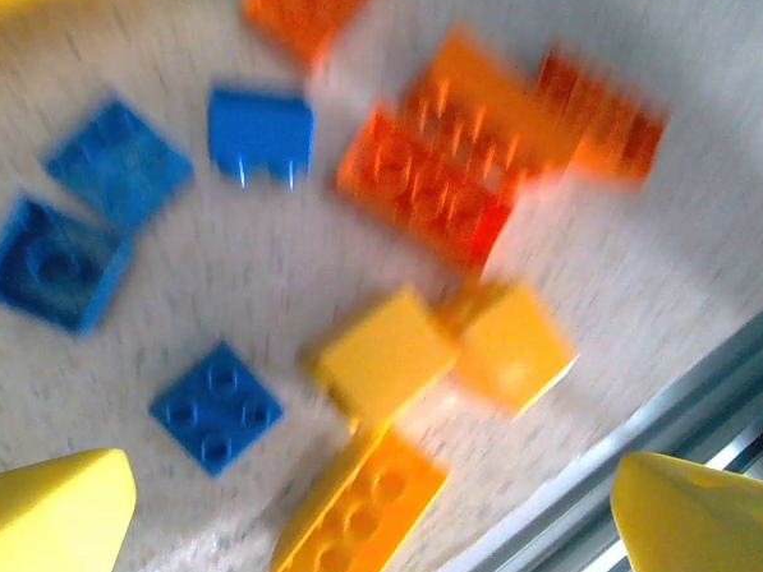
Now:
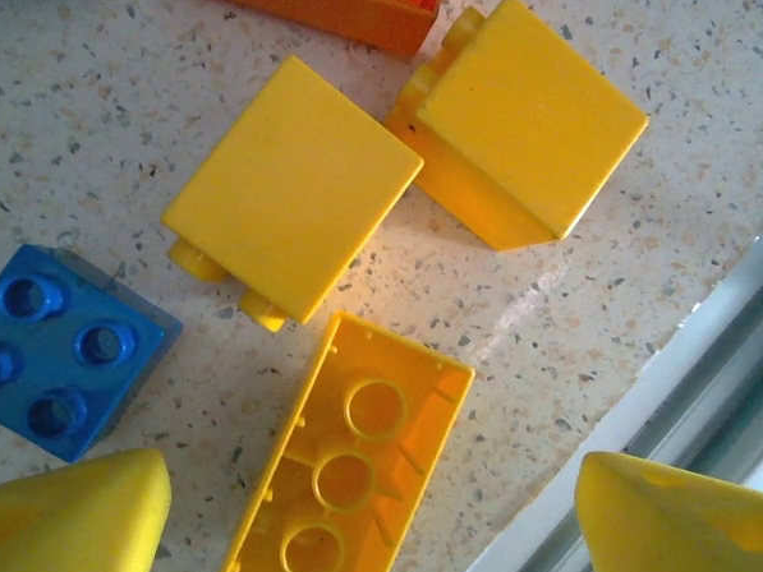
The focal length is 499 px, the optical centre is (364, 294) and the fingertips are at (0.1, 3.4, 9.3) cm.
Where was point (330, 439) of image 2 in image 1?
[358, 497]
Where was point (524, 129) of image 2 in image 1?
[513, 355]
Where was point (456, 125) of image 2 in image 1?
[481, 345]
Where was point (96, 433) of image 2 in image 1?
[230, 463]
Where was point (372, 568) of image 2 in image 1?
out of view
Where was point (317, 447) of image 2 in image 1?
[351, 501]
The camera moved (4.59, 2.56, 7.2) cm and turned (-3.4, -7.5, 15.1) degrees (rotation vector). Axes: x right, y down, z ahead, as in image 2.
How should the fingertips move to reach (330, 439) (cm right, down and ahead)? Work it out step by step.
Same point in image 1: (358, 497)
Lens distortion: small
With the camera's turn undone = (358, 497) rotated by (3.4, 7.5, -15.1) degrees = (471, 452)
Parallax in x = 471 - 330 = 141 px
Pixels from centre = 471 - 364 = 107 px
Depth = (focal length * move right - pixels from centre * move ahead) / parallax = (499 * 4.59 - 107 * 7.2) / 141 = (2290.41 - 770.4) / 141 = 1520.01 / 141 = 10.8 cm
Right of the camera = (x - centre x) * depth / focal length = (330 - 364) * 10.8 / 499 = -0.7 cm
Down from the camera = (y - centre y) * depth / focal length = (439 - 294) * 10.8 / 499 = 3.1 cm
Offset = (right, down, depth) - fingertips = (-0.7, 3.1, 10.8) - (0.1, 3.4, 9.3) = (-0.8, -0.3, 1.5) cm
Would the fingertips close on that exact spot? maybe
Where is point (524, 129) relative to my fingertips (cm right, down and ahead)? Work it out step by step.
Same point in image 1: (513, 355)
Lens distortion: small
With the camera's turn undone = (513, 355) rotated by (3.4, 7.5, -15.1) degrees = (594, 276)
Parallax in y = 276 - 129 = 147 px
Pixels from centre = 276 - 294 = -18 px
Depth = (focal length * move down - pixels from centre * move ahead) / parallax = (499 * 2.56 - (-18) * 7.2) / 147 = (1277.44 - (-129.6)) / 147 = 1407.04 / 147 = 9.6 cm
Right of the camera = (x - centre x) * depth / focal length = (524 - 364) * 9.6 / 499 = 3.1 cm
Down from the camera = (y - centre y) * depth / focal length = (129 - 294) * 9.6 / 499 = -3.2 cm
Offset = (right, down, depth) - fingertips = (3.1, -3.2, 9.6) - (0.1, 3.4, 9.3) = (3.0, -6.6, 0.3) cm
Would the fingertips close on that exact spot? no
